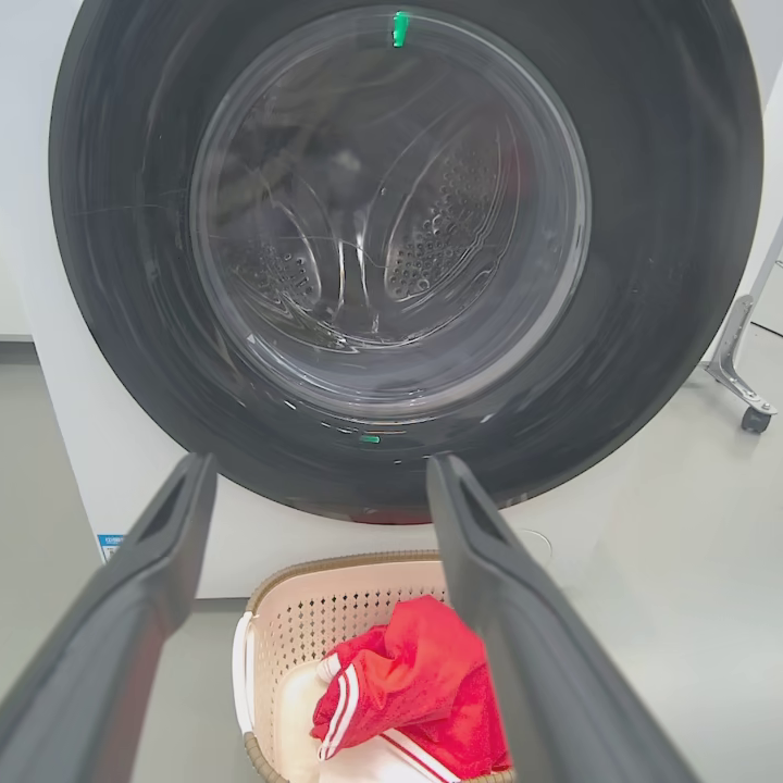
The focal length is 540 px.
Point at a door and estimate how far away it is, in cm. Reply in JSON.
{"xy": [125, 218], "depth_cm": 37.9}
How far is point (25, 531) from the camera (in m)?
0.72
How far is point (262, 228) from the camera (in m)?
0.44
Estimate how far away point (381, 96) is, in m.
0.39
